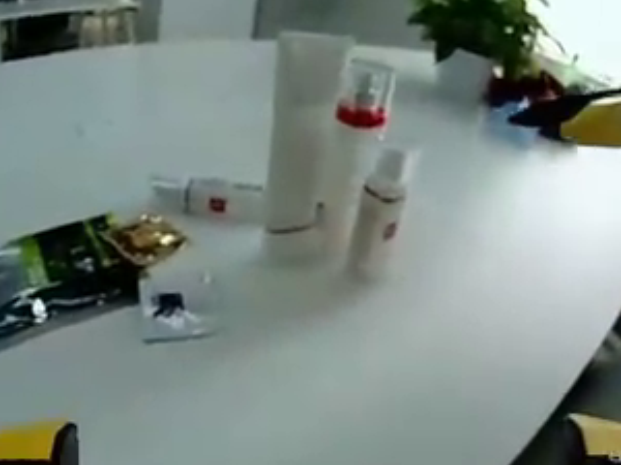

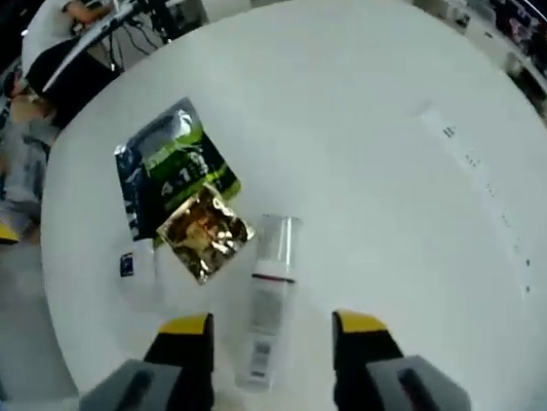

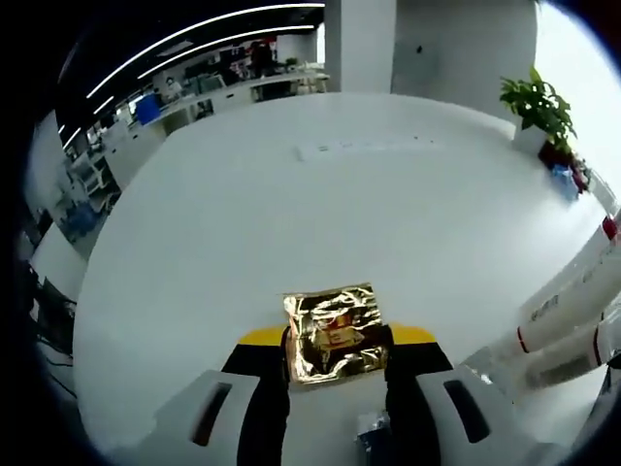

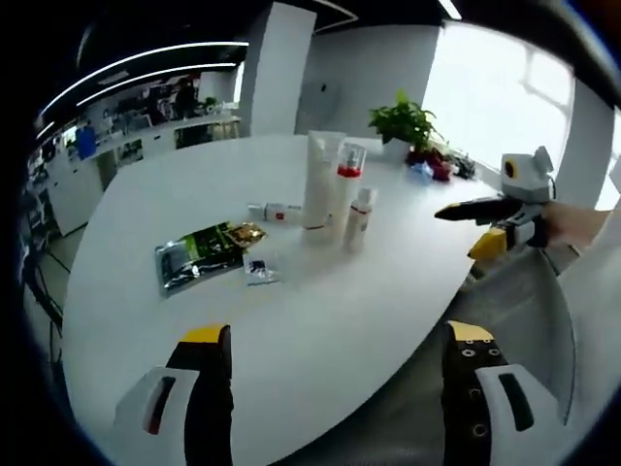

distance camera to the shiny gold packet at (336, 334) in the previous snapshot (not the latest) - 4.4 inches
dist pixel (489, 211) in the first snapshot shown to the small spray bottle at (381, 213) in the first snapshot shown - 10.1 inches
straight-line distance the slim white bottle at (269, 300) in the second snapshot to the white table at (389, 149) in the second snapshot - 6.6 inches
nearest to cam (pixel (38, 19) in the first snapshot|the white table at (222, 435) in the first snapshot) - the white table at (222, 435) in the first snapshot
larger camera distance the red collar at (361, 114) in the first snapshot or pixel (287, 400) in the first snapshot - the red collar at (361, 114) in the first snapshot
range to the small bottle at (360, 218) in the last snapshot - 12.2 inches
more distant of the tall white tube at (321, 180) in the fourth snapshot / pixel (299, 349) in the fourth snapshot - the tall white tube at (321, 180) in the fourth snapshot
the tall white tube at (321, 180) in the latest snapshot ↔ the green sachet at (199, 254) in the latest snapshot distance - 8.8 inches
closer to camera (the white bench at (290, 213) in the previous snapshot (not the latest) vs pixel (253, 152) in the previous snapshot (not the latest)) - the white bench at (290, 213) in the previous snapshot (not the latest)
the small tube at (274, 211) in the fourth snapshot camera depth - 14.7 inches
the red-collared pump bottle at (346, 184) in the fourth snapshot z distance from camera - 12.5 inches
